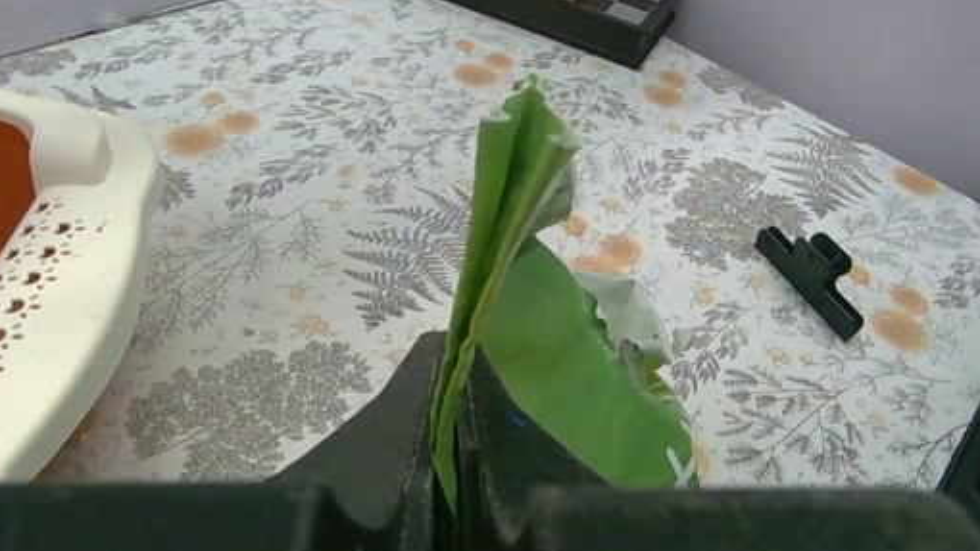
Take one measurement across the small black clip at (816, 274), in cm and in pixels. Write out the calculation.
Real size ~ 4.1 cm
Opposite edges: (799, 291), (843, 250)
Size in the image = sqrt((843 - 799)**2 + (291 - 250)**2) = 60 px
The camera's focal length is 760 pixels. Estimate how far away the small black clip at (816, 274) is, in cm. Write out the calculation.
Distance = focal length * real size / size in the image = 760 * 4.1 / 60 = 51.9 cm
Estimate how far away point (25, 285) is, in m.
0.302
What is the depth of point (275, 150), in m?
0.570
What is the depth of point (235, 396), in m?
0.410
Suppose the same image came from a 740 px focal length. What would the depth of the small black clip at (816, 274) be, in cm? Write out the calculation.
Distance = focal length * real size / size in the image = 740 * 4.1 / 60 = 50.6 cm
